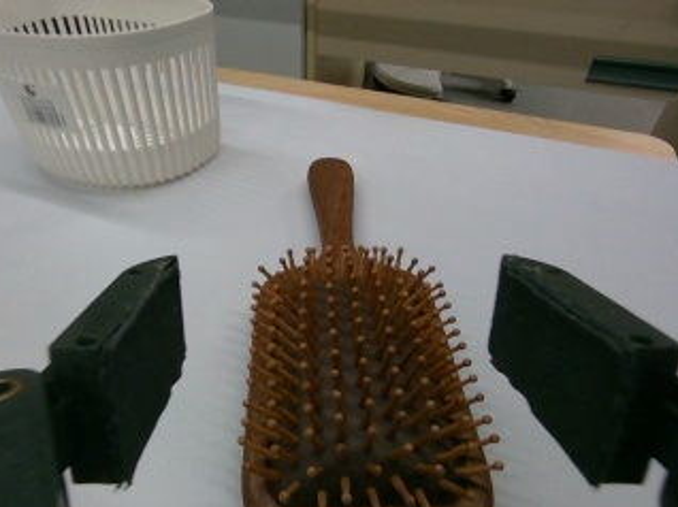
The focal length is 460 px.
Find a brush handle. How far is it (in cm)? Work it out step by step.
Location: (331, 177)
Endpoints: (312, 202), (352, 202)
Apparent size = 352 - 312 = 40 px
Real size ≈ 2.4 cm
Distance from the camera = focal length × real size / apparent size = 460 × 2.4 / 40 = 27.6 cm
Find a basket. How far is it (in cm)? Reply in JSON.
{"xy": [101, 64], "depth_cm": 25.7}
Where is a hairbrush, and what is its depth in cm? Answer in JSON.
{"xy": [363, 442], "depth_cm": 11.7}
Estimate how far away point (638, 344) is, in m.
0.065
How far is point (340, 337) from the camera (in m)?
0.169
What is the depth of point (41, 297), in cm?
23.8
